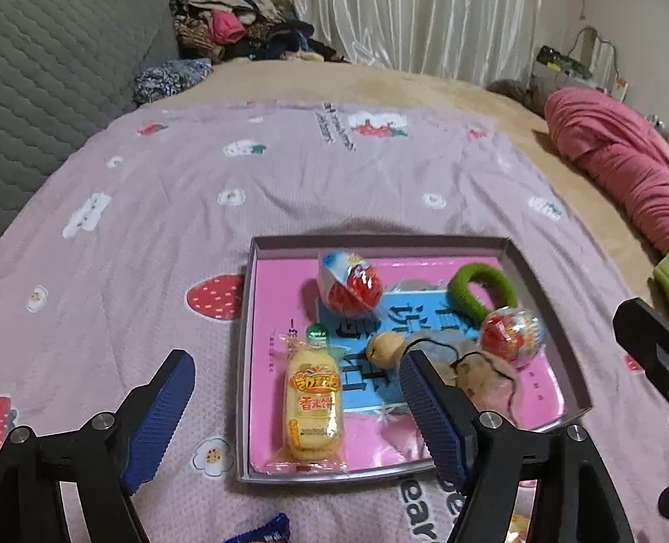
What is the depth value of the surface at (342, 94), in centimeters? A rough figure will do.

Approximately 83 cm.

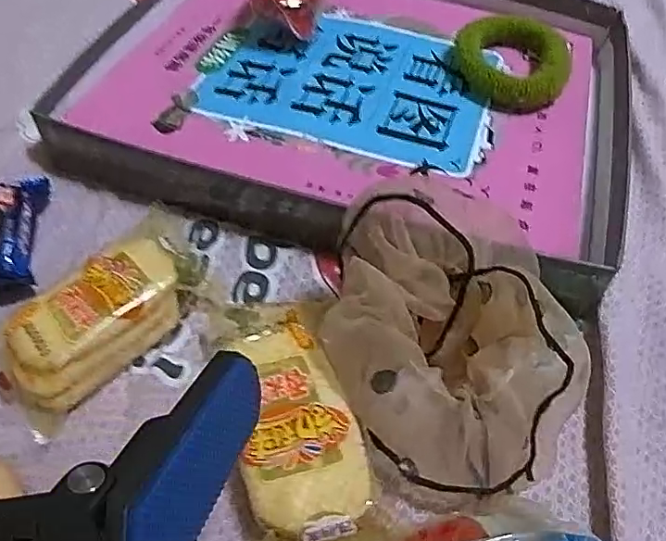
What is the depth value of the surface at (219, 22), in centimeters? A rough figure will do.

Approximately 36 cm.

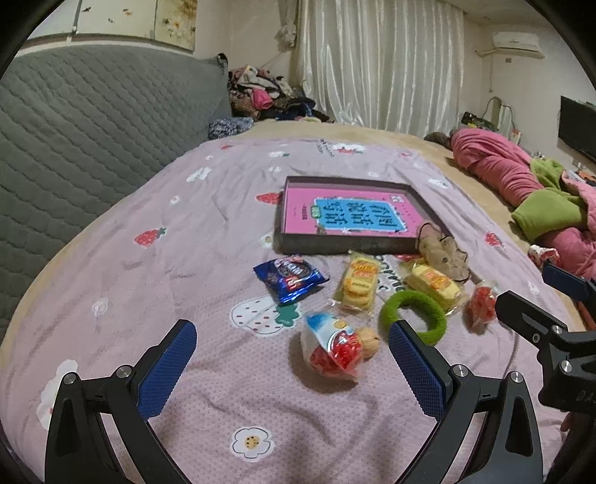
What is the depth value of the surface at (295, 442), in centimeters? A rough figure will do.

Approximately 14 cm.

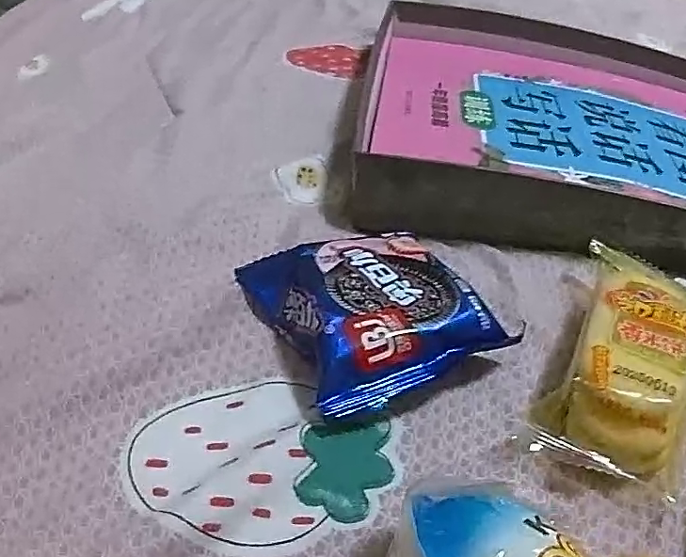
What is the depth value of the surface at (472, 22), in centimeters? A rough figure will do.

Approximately 40 cm.

